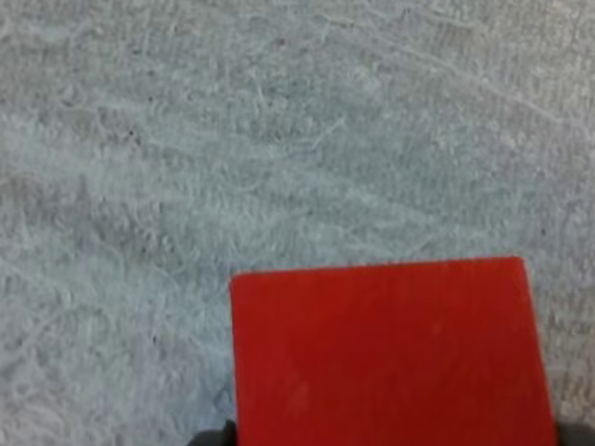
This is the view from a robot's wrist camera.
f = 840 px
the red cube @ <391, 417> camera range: 4.2 inches
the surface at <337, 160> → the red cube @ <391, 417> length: 3.9 inches
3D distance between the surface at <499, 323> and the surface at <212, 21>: 4.8 inches
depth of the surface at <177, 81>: 8.0 inches
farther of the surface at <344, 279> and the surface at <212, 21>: the surface at <212, 21>
